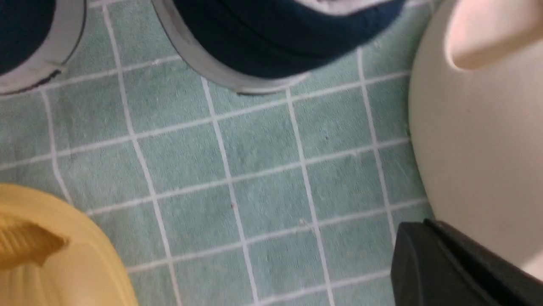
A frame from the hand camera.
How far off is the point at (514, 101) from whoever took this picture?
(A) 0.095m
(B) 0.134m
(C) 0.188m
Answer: (C) 0.188m
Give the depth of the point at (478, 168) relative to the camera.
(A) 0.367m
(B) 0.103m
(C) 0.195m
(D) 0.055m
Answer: (C) 0.195m
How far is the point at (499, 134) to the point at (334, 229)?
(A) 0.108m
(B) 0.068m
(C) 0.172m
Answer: (A) 0.108m
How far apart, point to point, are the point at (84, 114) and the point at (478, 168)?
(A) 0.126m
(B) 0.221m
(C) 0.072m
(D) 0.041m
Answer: (B) 0.221m
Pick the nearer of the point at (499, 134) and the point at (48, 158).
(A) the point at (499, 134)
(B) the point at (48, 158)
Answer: (A) the point at (499, 134)
